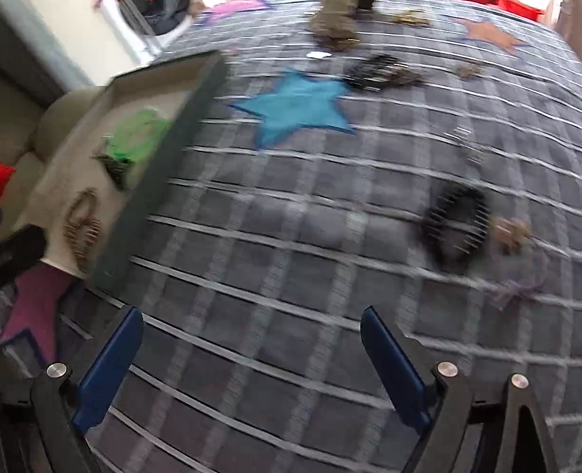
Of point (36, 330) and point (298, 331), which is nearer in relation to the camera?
point (298, 331)

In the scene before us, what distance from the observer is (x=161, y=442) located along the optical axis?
0.144 meters

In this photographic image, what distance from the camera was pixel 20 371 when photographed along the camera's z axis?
0.181 meters

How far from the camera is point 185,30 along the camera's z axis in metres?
0.457

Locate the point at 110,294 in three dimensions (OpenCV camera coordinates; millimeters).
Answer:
(-146, 49, 204)

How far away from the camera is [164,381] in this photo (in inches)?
6.51

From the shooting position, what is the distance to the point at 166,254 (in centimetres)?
21.2

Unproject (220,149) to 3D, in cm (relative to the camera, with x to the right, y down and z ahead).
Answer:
(-6.3, -7.9, 25.3)

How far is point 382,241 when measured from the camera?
7.21 inches

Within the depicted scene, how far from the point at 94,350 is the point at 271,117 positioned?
0.243 m

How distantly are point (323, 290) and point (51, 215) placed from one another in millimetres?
323

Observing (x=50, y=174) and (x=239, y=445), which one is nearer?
(x=239, y=445)

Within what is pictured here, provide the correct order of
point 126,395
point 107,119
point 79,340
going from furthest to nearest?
point 107,119, point 79,340, point 126,395

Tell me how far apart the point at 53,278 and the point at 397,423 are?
1.059 feet

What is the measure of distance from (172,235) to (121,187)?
0.296ft

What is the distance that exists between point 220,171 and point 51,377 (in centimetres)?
20.9

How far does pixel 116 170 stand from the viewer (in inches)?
9.59

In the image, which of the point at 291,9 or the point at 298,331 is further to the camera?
the point at 291,9

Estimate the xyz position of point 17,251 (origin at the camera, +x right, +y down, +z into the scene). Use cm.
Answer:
(-11.4, 0.7, 8.4)

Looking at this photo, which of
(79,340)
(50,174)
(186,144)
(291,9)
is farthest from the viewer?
(291,9)

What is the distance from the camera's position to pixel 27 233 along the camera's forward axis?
0.090 meters

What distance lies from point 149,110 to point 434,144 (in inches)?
11.92

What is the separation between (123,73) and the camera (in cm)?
34.0
